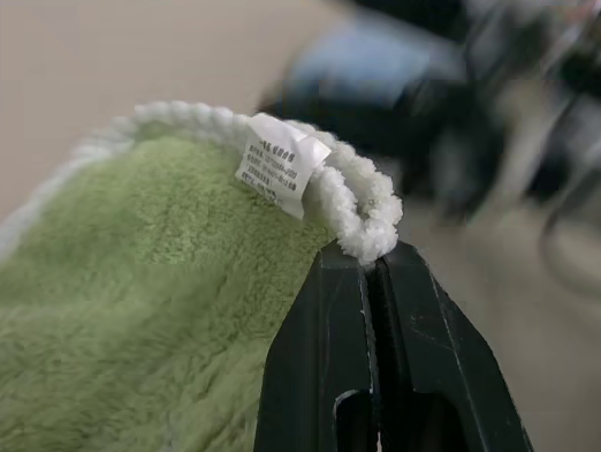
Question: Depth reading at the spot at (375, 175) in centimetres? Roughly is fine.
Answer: The spot at (375, 175) is at a depth of 10 cm.

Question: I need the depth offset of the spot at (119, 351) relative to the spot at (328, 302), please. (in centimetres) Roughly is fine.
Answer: The depth of the spot at (119, 351) minus the depth of the spot at (328, 302) comes out to 4 cm.

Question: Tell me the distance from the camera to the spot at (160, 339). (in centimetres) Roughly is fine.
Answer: The depth of the spot at (160, 339) is 11 cm.

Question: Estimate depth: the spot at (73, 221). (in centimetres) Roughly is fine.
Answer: The spot at (73, 221) is at a depth of 12 cm.

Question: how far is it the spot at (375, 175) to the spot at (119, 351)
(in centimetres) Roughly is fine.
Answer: As the crow flies, the spot at (375, 175) to the spot at (119, 351) is 7 cm.

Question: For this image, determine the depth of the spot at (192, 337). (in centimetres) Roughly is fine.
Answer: The spot at (192, 337) has a depth from the camera of 11 cm.

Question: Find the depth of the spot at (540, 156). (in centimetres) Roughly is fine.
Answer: As far as I can tell, the spot at (540, 156) is 19 cm from the camera.

